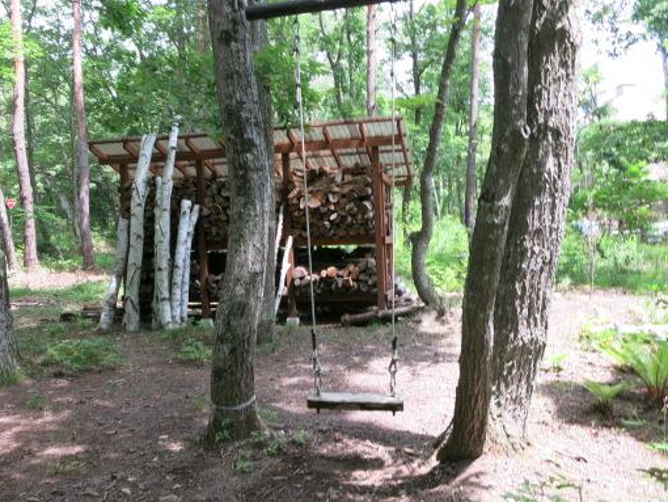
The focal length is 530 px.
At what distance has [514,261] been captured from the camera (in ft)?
12.3

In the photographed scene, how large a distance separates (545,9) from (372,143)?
5396 mm

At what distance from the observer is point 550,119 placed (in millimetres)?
3642

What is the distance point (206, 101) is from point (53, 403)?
4543 millimetres

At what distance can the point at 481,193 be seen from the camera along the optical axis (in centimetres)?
326

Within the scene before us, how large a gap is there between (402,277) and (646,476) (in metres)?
9.70

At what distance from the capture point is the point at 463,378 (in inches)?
137

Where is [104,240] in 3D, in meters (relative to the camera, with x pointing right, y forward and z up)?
(-12.61, 28.61, 0.58)

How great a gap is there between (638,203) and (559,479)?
10120 mm

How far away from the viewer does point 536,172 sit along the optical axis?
12.1 feet

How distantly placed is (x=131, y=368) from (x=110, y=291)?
2.78m

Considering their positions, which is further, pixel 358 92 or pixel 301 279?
pixel 358 92

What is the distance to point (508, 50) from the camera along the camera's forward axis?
9.84ft

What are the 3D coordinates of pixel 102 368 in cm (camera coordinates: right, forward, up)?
(-284, 646, -144)

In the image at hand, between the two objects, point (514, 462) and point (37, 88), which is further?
point (37, 88)

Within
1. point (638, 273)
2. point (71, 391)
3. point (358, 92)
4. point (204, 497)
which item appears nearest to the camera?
point (204, 497)

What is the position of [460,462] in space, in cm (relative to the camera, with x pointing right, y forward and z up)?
(84, 365, -140)

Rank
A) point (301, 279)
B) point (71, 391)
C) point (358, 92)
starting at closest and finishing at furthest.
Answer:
point (71, 391)
point (301, 279)
point (358, 92)

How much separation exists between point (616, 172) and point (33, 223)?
52.3 feet

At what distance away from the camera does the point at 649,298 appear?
9836 millimetres

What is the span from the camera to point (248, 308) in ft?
12.8

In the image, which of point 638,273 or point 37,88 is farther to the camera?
point 37,88

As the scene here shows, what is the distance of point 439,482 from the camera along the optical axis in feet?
11.5
